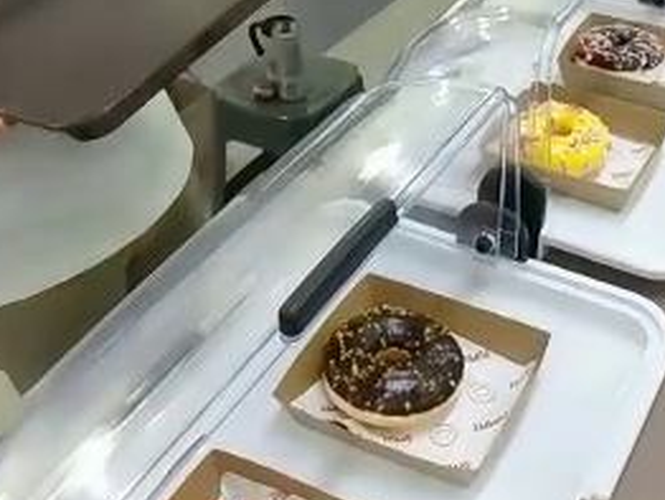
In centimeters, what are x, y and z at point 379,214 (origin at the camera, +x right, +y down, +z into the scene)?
(2.2, -1.7, 43.8)

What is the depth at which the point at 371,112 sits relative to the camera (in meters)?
0.551

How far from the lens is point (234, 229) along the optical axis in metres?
0.482

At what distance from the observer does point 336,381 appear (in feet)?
1.897

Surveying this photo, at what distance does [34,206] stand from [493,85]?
0.467m

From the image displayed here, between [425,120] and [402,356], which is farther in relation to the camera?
[402,356]

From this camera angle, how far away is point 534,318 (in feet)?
2.102

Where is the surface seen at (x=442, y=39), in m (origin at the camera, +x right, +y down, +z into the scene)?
(0.074, -0.144, 0.613)

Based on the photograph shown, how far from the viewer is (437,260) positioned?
2.220ft

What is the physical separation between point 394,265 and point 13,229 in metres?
0.379

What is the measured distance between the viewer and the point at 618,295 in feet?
2.075

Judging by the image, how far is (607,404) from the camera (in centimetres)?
58.1

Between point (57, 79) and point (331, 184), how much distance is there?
23.2 centimetres

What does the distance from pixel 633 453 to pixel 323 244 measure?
0.858 ft

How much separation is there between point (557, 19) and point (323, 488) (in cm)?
35.7

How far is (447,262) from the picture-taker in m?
0.673

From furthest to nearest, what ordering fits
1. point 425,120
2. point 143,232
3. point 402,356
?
point 143,232 → point 402,356 → point 425,120

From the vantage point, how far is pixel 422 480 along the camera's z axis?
0.549 m

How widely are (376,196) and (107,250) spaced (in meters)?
0.518

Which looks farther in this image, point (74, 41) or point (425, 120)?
point (74, 41)

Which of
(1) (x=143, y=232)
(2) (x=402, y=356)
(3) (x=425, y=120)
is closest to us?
(3) (x=425, y=120)

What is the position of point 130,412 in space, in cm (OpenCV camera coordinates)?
(-8.9, 7.1, 39.5)
